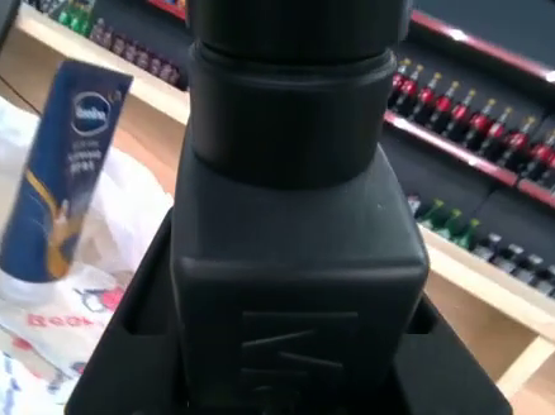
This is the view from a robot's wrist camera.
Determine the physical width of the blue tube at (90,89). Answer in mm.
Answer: around 52 mm
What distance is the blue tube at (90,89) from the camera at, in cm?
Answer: around 27.6 cm
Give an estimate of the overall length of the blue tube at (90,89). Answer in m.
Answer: around 0.178 m
